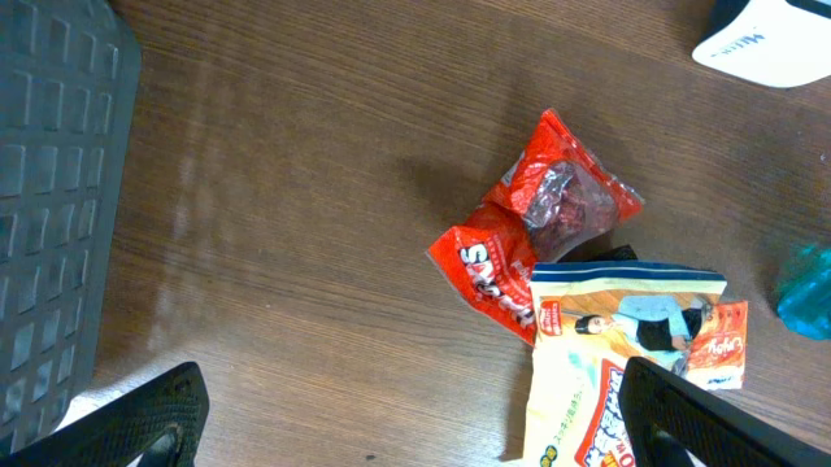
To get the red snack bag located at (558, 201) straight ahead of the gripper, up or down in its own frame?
Down.
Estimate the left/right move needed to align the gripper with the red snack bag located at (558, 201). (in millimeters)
Right by 105 mm.
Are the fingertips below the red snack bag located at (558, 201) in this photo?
Yes.
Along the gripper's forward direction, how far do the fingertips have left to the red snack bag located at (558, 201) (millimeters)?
217 mm.
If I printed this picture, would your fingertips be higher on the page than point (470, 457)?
Yes.
